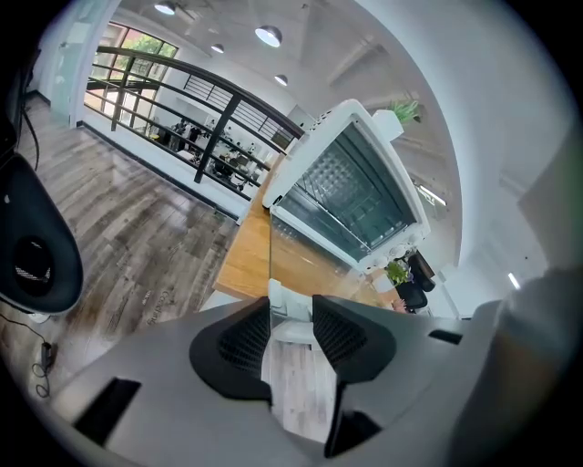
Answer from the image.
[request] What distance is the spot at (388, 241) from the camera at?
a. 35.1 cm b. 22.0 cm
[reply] a. 35.1 cm
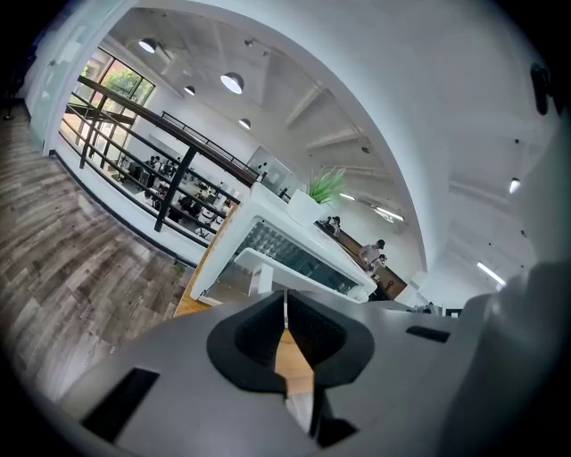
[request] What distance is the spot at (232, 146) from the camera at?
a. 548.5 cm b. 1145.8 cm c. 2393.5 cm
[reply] a. 548.5 cm
